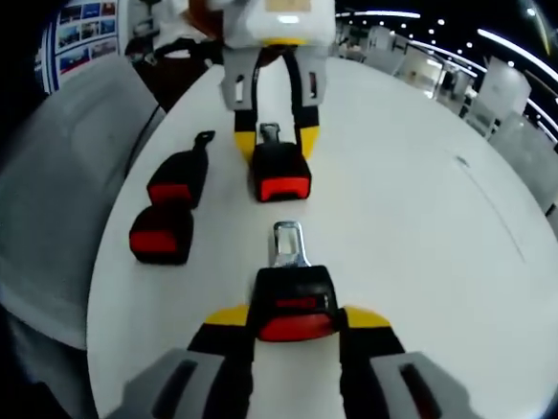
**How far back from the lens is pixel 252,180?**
In this image, the depth of pixel 252,180 is roughly 21.1cm.

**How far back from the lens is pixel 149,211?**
In this image, the depth of pixel 149,211 is roughly 14.5cm.

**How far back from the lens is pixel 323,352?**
In this image, the depth of pixel 323,352 is roughly 10.6cm.

